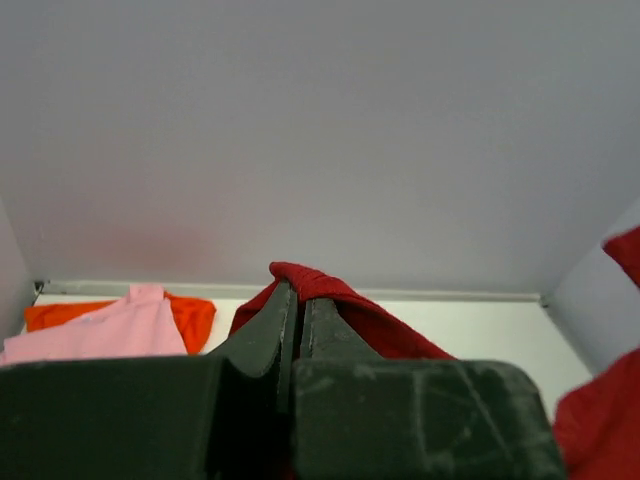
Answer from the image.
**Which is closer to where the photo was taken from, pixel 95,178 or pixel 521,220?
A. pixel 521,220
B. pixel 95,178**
B.

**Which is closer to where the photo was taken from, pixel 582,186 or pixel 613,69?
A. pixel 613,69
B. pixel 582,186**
A.

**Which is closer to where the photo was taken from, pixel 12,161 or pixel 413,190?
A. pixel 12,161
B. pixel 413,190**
A.

